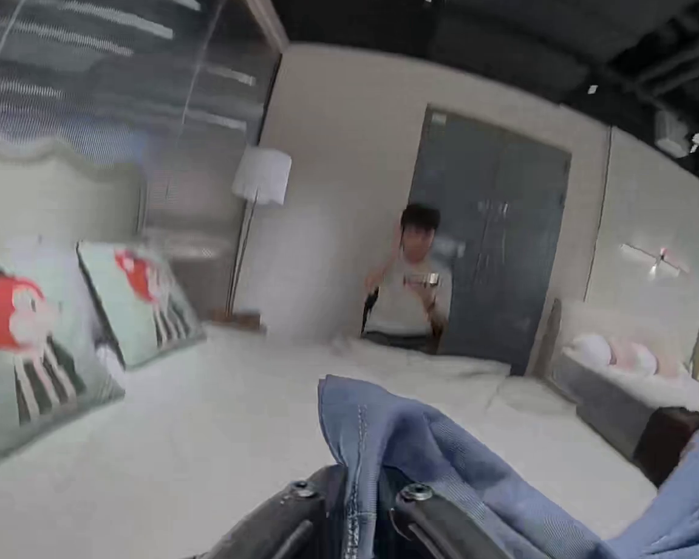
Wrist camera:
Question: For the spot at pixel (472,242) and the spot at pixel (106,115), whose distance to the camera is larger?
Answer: spot at pixel (472,242)

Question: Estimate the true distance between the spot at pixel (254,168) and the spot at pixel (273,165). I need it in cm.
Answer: 13

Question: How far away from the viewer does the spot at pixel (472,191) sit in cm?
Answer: 286

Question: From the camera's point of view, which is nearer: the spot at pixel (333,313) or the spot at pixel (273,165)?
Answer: spot at pixel (273,165)

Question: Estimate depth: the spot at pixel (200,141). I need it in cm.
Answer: 196

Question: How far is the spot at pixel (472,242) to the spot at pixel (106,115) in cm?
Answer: 275

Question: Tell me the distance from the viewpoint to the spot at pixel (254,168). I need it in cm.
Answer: 212

